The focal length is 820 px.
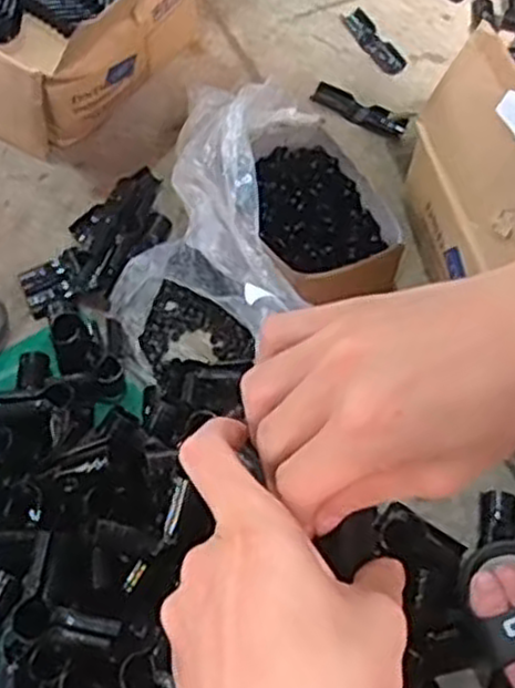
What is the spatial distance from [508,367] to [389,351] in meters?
0.045

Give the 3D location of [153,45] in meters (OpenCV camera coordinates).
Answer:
(-0.131, -0.374, 1.007)

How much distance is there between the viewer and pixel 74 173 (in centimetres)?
100.0

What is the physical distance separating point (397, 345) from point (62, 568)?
43.6 centimetres

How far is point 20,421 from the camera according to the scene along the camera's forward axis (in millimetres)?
771

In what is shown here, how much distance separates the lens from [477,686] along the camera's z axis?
751mm

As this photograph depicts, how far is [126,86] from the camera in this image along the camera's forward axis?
1.018m

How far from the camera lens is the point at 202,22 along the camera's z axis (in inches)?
44.18

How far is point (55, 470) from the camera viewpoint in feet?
2.302

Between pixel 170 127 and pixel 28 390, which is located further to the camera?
pixel 170 127

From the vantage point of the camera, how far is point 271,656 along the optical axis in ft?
0.930

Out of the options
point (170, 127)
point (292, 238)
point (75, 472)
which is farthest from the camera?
point (170, 127)

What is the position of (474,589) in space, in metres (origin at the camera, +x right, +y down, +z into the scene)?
(0.184, 0.208, 0.730)

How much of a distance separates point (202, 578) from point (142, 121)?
824mm

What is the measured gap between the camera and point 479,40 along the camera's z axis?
2.564ft

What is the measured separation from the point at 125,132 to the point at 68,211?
13.8 centimetres

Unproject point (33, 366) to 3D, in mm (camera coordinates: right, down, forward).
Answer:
(-230, 22, 844)

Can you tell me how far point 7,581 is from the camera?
2.268 feet

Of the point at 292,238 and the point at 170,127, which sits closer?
the point at 292,238

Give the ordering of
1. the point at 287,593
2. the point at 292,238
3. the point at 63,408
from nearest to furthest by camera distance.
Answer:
1. the point at 287,593
2. the point at 63,408
3. the point at 292,238

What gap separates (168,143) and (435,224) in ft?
1.234

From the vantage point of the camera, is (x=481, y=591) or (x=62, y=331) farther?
(x=62, y=331)

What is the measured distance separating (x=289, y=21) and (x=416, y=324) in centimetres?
92.7
